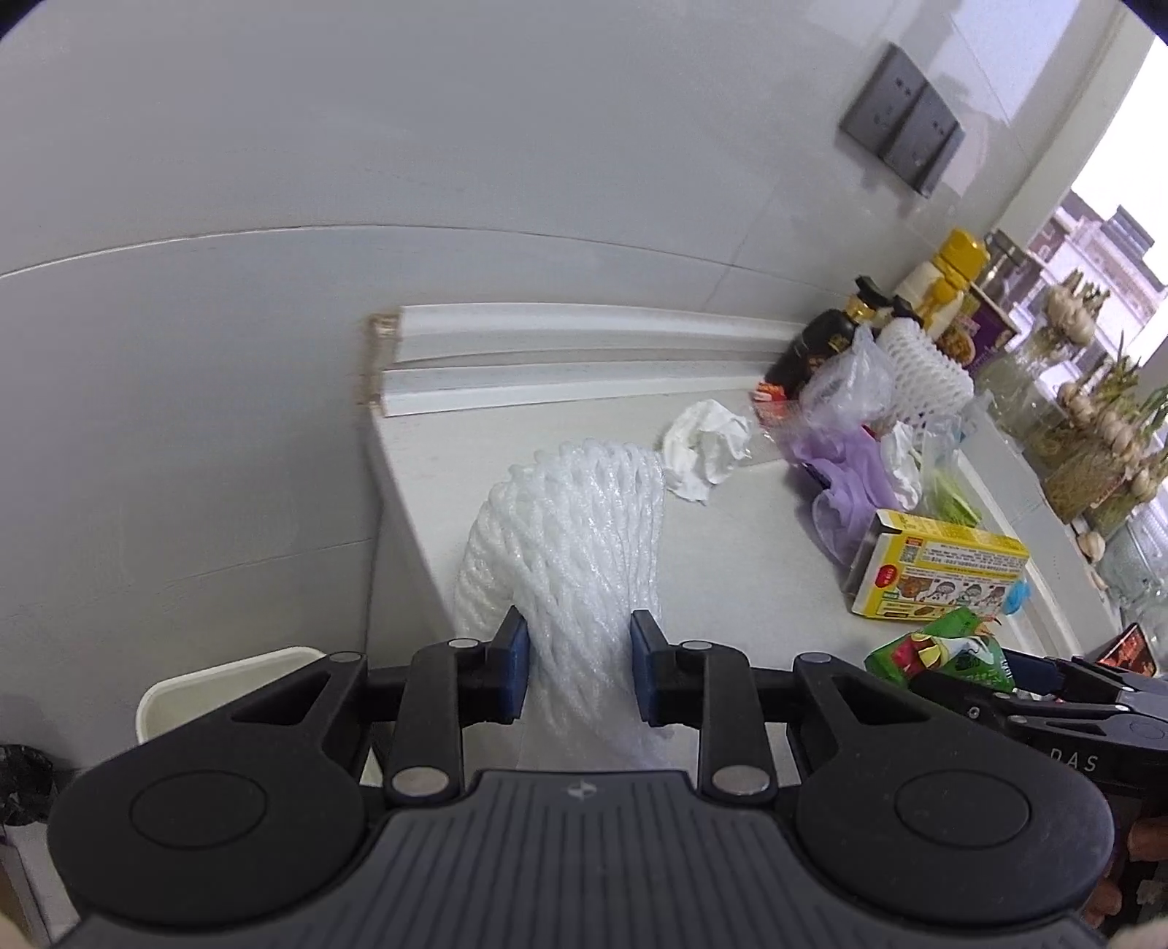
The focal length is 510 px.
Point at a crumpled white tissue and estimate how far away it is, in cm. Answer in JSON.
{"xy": [704, 448], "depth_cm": 34.7}
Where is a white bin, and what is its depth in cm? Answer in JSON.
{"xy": [227, 682], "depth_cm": 40.2}
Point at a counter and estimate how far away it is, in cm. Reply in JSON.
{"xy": [731, 576], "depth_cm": 32.4}
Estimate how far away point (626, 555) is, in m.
0.149
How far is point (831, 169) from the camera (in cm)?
30.9
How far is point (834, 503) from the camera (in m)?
0.355
